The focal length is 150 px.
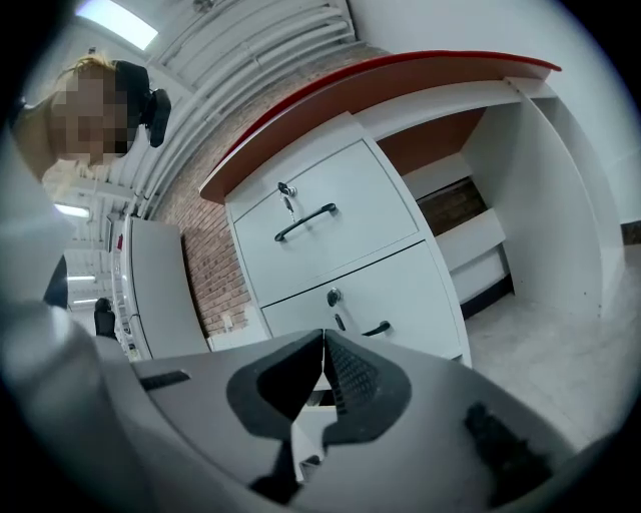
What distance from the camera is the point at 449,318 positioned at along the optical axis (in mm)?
169

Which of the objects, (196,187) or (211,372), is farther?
(196,187)

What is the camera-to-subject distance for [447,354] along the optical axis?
0.17m

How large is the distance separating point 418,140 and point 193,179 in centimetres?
204.7

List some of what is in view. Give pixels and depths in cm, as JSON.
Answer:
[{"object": "white top drawer", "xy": [330, 225], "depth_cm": 23.0}]

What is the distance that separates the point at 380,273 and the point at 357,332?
0.10 metres

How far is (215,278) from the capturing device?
1086mm

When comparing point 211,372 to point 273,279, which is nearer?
point 211,372

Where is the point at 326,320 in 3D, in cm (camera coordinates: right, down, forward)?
(0.4, 10.3, 22.9)

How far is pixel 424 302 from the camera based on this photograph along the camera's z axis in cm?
18.3

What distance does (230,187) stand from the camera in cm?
29.5

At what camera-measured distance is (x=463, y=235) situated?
1.592ft

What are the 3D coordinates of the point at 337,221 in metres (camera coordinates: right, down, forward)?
(0.020, -0.051, 0.227)

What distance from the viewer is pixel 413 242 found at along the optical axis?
19.0cm

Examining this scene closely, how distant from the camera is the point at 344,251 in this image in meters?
0.22

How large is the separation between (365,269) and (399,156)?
38.6 centimetres

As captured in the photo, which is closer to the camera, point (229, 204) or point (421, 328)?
point (421, 328)

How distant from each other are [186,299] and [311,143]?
62.79 inches
